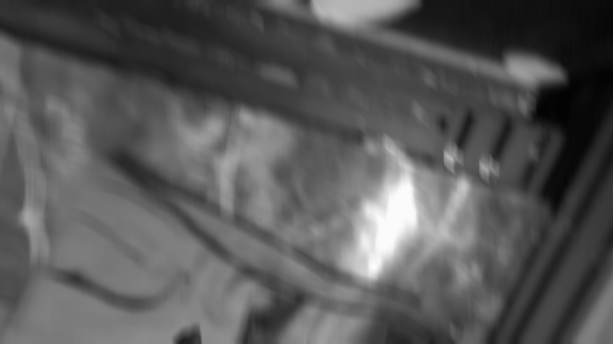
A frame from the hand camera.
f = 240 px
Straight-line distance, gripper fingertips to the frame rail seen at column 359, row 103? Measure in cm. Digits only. 16.2
